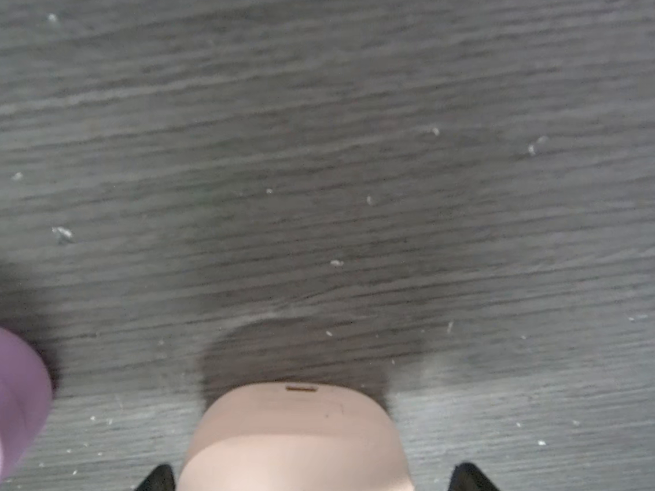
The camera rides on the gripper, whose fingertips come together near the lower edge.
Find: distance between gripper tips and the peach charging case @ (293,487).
about 5 mm
